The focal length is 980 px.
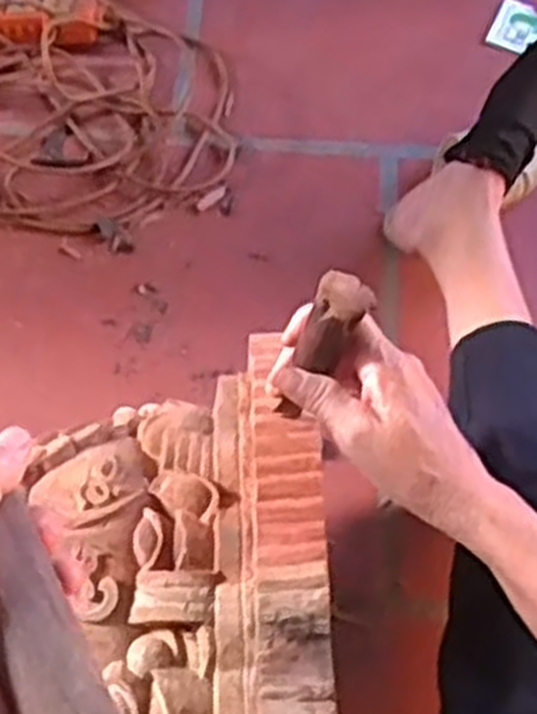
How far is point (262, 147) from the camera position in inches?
42.70

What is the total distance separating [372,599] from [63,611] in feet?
1.578

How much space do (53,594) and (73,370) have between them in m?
0.561

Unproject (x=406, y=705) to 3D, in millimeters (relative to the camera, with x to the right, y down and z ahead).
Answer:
(101, 255, 712)

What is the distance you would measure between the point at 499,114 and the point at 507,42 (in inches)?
13.08

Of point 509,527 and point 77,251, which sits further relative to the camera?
point 77,251

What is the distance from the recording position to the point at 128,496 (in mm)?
593

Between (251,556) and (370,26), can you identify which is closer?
(251,556)

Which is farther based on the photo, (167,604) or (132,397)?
(132,397)

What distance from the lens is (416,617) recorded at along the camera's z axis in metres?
0.770

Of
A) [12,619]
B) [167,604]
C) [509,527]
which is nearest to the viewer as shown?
[12,619]

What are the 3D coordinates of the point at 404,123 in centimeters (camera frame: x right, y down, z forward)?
(15.1, -25.9, 114.1)

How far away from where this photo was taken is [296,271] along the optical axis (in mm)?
965

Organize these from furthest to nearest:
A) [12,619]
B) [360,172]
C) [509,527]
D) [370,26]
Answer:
1. [370,26]
2. [360,172]
3. [509,527]
4. [12,619]

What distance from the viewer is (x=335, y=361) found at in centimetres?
57.5

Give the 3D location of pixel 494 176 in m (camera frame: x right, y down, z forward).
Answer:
(0.203, -0.162, 0.926)

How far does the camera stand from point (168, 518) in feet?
1.943

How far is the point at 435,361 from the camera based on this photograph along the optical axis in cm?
89.0

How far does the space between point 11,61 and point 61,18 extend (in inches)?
2.88

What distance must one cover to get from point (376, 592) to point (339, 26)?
2.404 feet

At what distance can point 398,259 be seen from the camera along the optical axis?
3.271ft

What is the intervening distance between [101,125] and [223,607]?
671mm

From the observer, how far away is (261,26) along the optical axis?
119.6 centimetres
